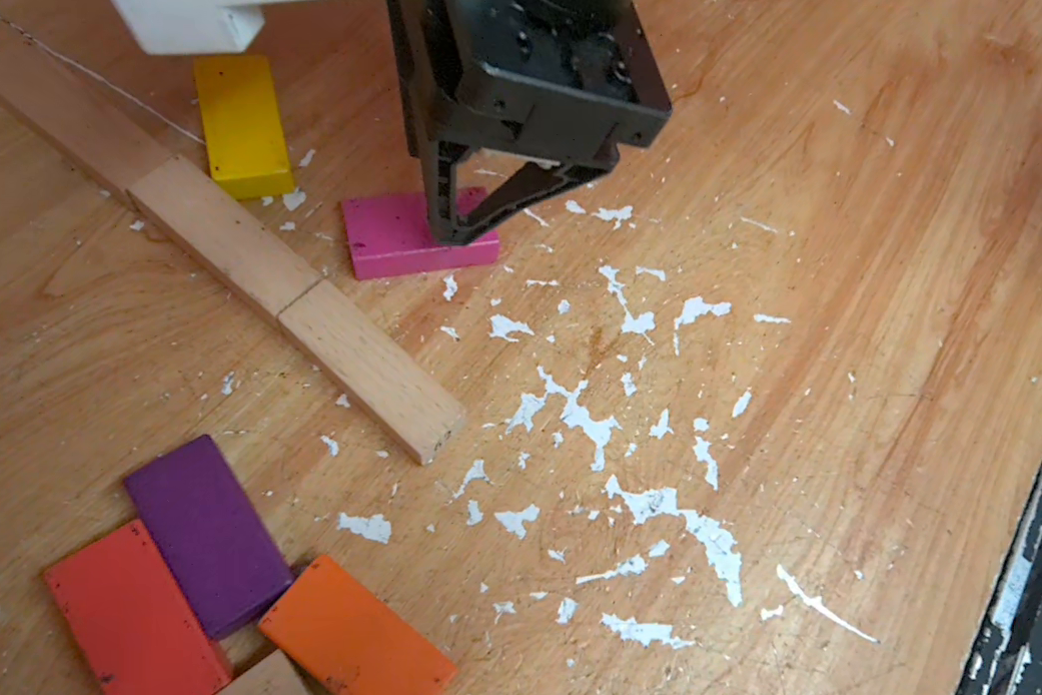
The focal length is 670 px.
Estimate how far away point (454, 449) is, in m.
0.27
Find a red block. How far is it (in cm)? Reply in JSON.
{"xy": [155, 663], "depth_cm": 21.1}
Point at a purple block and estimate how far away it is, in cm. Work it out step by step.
Pixel: (189, 496)
Edge pixels: (165, 455), (256, 618)
Size in the image = sqrt((256 - 165)^2 + (618 - 455)^2) = 187 px
Real size: about 6.2 cm
Depth = focal length * real size / size in the image = 670 * 6.2 / 187 = 22.2 cm
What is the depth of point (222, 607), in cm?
22.1
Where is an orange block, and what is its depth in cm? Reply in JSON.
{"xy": [329, 626], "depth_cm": 22.5}
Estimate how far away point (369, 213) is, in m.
0.28
